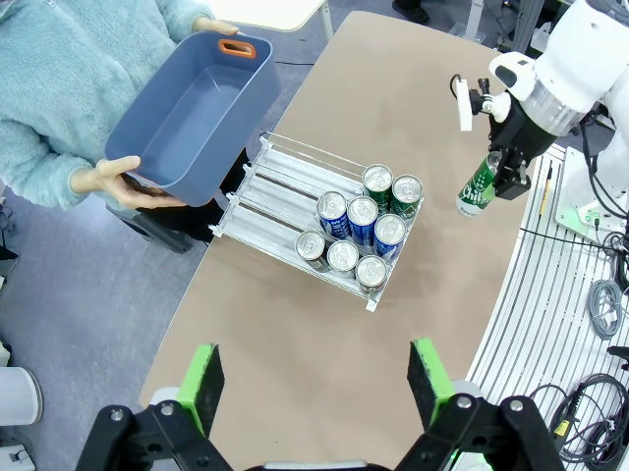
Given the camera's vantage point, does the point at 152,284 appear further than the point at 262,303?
Yes

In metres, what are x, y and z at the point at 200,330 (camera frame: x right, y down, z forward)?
(-0.247, 0.196, 0.707)

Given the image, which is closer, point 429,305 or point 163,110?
point 163,110

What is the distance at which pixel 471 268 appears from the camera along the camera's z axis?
657 mm

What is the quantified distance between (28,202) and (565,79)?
9.856ft

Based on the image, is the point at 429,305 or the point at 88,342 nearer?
the point at 429,305

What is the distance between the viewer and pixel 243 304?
2.322 ft

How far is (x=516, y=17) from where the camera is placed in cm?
184.9

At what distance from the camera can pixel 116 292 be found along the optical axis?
1.721 m

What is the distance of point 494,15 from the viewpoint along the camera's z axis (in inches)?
73.93

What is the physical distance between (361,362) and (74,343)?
186.5 cm

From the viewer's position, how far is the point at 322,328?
0.672 metres

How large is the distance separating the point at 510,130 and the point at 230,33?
0.480 meters

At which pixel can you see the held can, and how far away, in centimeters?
(478,186), 51.4 centimeters

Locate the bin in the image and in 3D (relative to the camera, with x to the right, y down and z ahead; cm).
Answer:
(187, 107), at (-24.0, -24.4, 59.9)

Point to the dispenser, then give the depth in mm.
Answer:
[275, 181], 766 mm

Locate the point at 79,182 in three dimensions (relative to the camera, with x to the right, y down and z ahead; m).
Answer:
(-0.406, -0.096, 0.506)

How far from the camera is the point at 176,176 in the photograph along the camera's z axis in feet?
1.835

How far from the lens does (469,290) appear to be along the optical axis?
646 mm

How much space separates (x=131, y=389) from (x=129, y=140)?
1.537 m
